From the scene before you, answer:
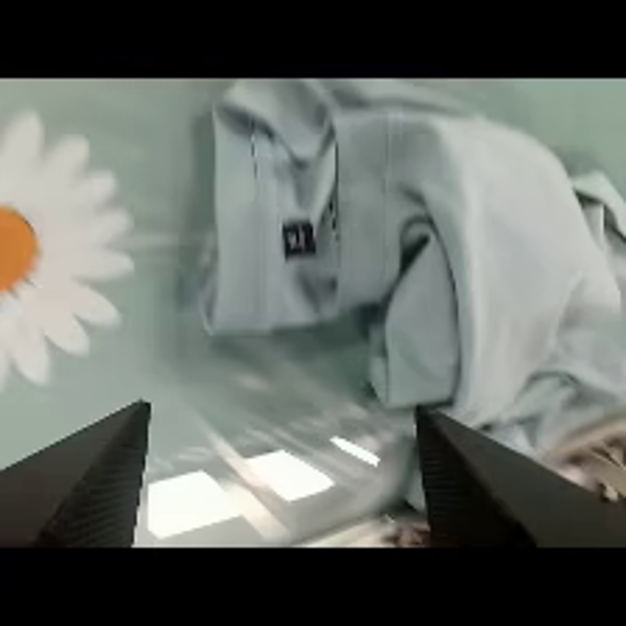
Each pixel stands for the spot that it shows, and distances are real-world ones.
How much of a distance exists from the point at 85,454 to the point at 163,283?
0.224m

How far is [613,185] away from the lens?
519 millimetres

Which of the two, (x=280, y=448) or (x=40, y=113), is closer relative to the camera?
(x=40, y=113)

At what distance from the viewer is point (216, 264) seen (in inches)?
12.91

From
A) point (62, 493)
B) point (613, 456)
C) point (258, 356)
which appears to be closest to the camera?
point (62, 493)

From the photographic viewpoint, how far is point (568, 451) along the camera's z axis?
527 millimetres

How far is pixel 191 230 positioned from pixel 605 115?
353mm

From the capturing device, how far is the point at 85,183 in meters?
0.289

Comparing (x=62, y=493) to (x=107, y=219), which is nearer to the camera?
(x=62, y=493)

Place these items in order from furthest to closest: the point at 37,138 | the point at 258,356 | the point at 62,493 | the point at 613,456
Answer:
the point at 613,456, the point at 258,356, the point at 37,138, the point at 62,493

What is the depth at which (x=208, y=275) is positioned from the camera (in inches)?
12.85

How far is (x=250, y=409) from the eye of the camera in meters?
0.351

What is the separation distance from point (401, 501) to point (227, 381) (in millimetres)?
159

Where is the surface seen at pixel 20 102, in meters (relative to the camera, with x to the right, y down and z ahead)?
(-0.110, -0.090, 0.272)

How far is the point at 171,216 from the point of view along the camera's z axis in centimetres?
31.3

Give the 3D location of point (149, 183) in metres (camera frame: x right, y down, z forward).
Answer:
(-0.065, -0.064, 0.305)

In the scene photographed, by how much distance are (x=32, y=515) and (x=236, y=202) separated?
26.7 cm

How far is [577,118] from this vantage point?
1.581ft

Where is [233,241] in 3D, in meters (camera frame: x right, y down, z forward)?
(-0.029, -0.041, 0.332)

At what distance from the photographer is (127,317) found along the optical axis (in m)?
0.305

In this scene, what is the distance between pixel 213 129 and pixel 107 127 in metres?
0.052

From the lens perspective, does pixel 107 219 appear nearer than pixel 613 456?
Yes

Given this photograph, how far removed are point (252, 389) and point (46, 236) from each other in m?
0.129
